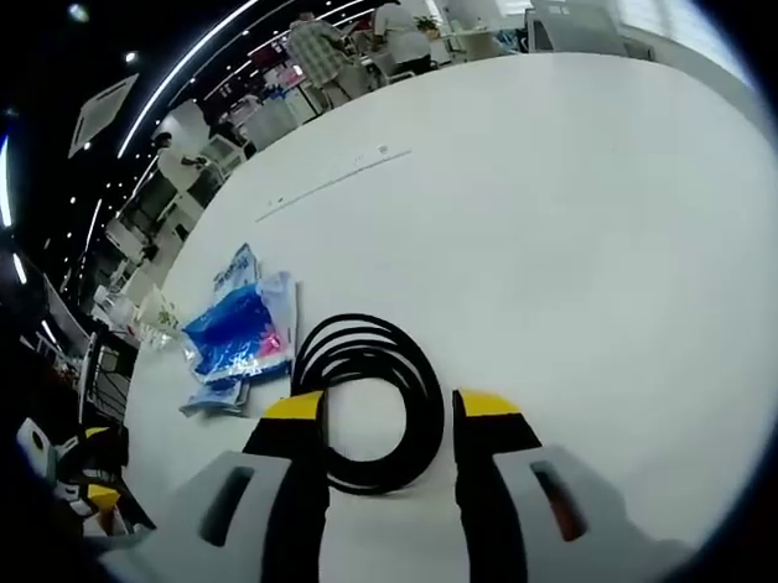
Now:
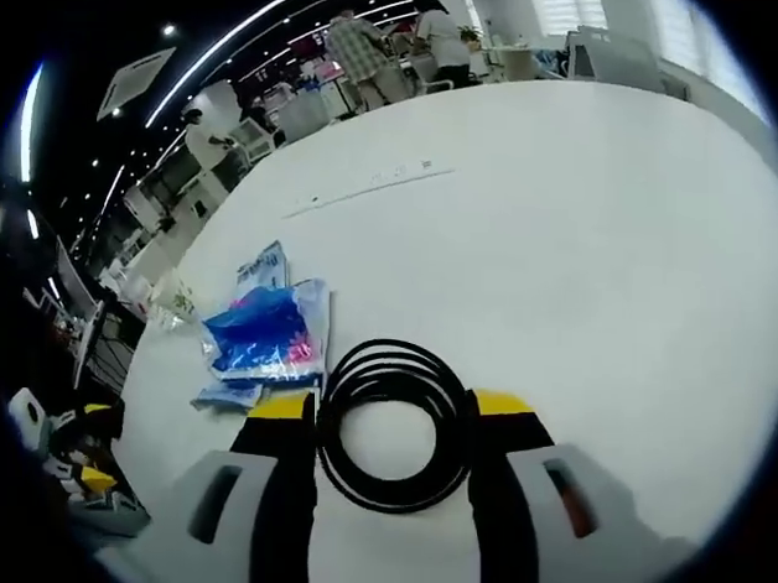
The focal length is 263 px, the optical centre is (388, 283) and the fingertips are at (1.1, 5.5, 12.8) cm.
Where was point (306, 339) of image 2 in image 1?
[275, 330]
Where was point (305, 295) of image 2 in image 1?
[269, 287]
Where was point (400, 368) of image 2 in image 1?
[368, 344]
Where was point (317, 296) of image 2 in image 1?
[284, 288]
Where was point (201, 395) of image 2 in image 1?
[189, 402]
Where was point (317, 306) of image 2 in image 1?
[284, 298]
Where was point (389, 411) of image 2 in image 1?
[361, 390]
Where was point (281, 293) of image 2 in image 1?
[247, 289]
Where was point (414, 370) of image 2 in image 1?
[382, 345]
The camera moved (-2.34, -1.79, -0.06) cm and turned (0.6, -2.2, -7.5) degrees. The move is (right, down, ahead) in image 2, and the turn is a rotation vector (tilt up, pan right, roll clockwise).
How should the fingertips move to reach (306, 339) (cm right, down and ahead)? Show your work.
Match in image 1: (275, 330)
Lens distortion: too large to triangulate
Depth ≈ 21.1 cm
Right of the camera ≈ -6.9 cm
Down from the camera ≈ 4.8 cm
From the fingertips = (right, down, depth) − fingertips = (-6.9, 4.8, 21.1) − (1.1, 5.5, 12.8) = (-8.0, -0.7, 8.3) cm
Between the fingers? no
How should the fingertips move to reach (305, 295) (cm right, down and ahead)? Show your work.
Match in image 1: (269, 287)
Lens distortion: too large to triangulate
Depth ≈ 21.5 cm
Right of the camera ≈ -7.1 cm
Down from the camera ≈ 1.0 cm
From the fingertips = (right, down, depth) − fingertips = (-7.1, 1.0, 21.5) − (1.1, 5.5, 12.8) = (-8.2, -4.5, 8.7) cm
Between the fingers? no
